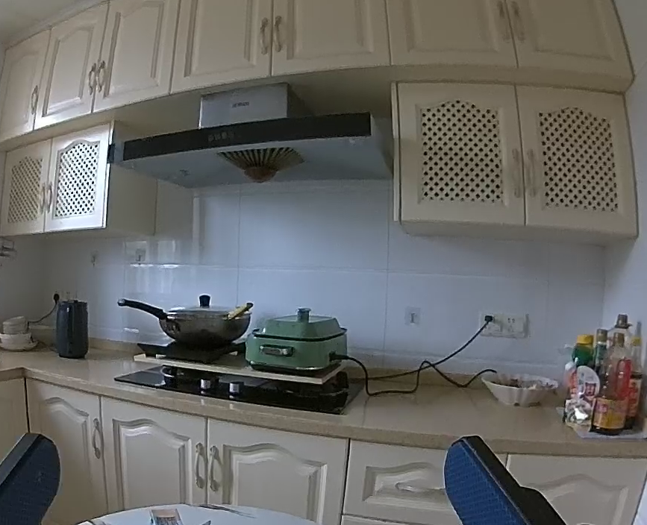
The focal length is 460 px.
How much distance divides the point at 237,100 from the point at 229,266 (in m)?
0.71

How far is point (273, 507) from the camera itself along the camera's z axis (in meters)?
1.14

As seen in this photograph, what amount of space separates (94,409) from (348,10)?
151.0 centimetres

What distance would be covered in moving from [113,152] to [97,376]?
782mm

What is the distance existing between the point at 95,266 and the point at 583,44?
220.0 cm

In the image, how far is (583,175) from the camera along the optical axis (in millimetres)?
1208

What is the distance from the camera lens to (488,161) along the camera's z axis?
1285 millimetres

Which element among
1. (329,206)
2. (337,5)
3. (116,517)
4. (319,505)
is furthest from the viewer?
(329,206)

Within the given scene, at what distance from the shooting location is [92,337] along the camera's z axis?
200.8 cm

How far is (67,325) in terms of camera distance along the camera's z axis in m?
1.65

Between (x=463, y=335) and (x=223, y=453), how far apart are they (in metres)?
0.94

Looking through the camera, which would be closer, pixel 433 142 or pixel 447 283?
pixel 433 142

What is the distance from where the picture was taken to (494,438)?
1.02m

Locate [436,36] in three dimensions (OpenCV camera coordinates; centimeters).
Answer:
(34.4, -65.6, 120.9)

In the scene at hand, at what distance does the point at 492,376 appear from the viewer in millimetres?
1540

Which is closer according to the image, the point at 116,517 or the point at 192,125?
the point at 116,517

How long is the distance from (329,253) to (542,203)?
2.713 feet

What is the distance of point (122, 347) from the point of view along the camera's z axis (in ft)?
6.27

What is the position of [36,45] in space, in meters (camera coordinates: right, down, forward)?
(-1.318, -1.100, 1.742)

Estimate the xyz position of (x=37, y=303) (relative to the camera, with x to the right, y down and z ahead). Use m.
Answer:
(-1.477, 0.192, 2.080)

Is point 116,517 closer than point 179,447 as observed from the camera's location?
Yes

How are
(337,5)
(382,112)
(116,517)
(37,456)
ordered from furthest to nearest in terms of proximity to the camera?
(382,112)
(337,5)
(116,517)
(37,456)

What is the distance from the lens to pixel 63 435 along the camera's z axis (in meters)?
1.35
